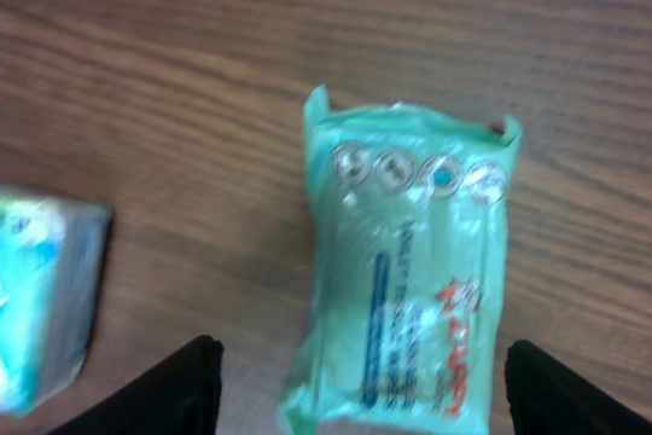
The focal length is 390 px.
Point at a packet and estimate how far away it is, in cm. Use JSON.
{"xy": [47, 230], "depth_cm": 13.0}
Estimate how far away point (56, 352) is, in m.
0.140
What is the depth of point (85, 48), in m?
0.157
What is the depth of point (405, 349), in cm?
12.3
